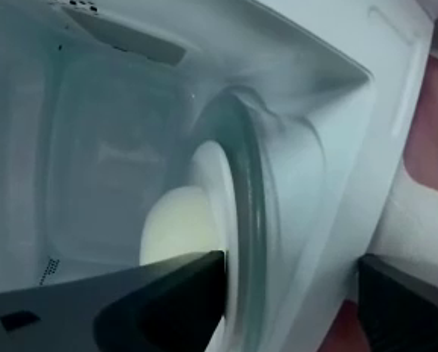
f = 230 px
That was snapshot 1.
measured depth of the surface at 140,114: 272 mm
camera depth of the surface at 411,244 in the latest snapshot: 76 mm
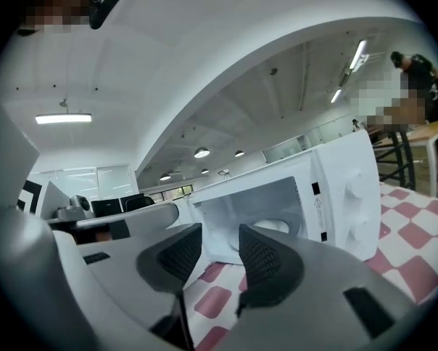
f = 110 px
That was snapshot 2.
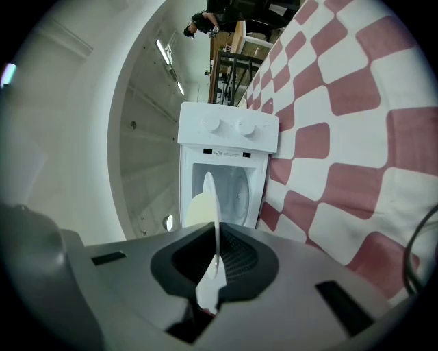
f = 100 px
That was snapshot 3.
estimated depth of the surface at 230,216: 522 mm
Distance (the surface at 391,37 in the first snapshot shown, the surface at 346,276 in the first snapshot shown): 104 mm
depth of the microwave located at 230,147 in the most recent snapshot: 236 mm
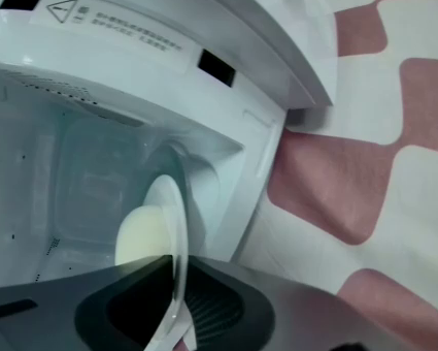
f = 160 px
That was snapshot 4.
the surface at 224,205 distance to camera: 102 mm
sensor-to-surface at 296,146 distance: 122 mm
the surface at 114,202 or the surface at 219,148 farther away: the surface at 114,202
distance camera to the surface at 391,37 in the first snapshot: 50 mm
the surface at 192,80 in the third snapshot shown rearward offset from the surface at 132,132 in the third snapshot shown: 1674 mm
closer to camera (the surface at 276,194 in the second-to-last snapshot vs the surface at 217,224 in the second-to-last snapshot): the surface at 217,224 in the second-to-last snapshot
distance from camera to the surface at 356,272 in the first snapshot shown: 96 mm
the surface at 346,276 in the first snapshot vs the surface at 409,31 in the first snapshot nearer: the surface at 409,31 in the first snapshot
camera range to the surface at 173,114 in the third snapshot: 4067 mm
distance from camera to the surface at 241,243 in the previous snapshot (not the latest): 70 mm
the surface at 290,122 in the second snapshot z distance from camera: 3974 mm
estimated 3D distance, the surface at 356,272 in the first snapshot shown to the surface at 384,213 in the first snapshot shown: 33 mm
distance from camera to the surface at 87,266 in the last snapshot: 215 mm
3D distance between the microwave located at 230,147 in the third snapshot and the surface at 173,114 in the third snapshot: 5080 mm
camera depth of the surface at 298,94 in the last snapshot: 91 mm
